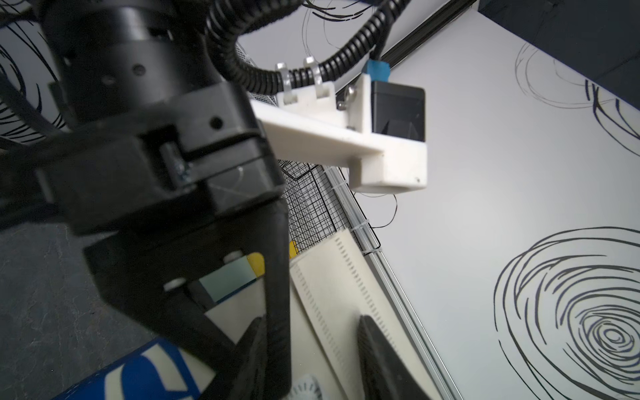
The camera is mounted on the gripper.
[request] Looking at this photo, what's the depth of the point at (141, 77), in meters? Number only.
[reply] 0.073
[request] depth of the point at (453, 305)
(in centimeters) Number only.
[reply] 44.3
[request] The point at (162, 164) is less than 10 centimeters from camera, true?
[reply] Yep.
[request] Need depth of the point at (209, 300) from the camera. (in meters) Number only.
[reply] 0.107
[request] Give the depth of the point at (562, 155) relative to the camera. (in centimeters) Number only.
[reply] 42.8
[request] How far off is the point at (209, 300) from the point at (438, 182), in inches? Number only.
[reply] 21.1
